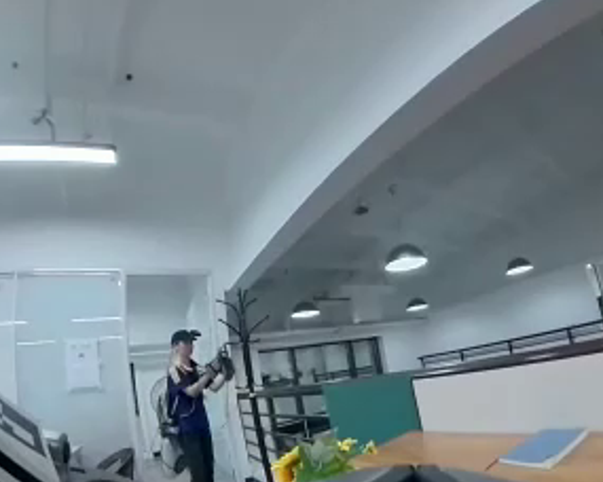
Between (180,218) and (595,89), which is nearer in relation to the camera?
(595,89)

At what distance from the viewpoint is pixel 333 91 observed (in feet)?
6.645

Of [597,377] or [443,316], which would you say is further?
[443,316]

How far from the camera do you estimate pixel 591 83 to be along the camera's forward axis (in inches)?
84.22

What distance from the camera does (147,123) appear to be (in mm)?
3421

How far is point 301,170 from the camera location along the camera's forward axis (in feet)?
7.451

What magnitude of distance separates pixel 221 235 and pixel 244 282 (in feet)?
2.442

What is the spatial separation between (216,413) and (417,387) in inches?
116.54

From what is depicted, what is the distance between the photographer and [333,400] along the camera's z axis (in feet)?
5.002

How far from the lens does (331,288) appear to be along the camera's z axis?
5.257m

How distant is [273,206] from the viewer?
2.685m

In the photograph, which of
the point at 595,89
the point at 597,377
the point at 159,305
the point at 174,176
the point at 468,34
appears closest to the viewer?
the point at 597,377

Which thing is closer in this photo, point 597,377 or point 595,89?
point 597,377

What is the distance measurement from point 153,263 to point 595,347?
12.481 feet

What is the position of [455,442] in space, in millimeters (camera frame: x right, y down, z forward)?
(428, 599, 739)

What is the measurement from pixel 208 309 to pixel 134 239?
43.13 inches

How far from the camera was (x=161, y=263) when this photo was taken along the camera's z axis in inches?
141.02

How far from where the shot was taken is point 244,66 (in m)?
2.981

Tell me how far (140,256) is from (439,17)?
11.153 feet

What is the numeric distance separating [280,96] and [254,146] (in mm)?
612

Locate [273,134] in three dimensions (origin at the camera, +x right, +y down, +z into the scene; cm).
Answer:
(-25.8, -91.8, 287.9)

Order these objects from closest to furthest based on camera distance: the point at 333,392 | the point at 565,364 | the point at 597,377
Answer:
the point at 597,377, the point at 565,364, the point at 333,392

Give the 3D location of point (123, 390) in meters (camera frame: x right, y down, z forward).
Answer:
(-1.796, 1.318, 2.900)
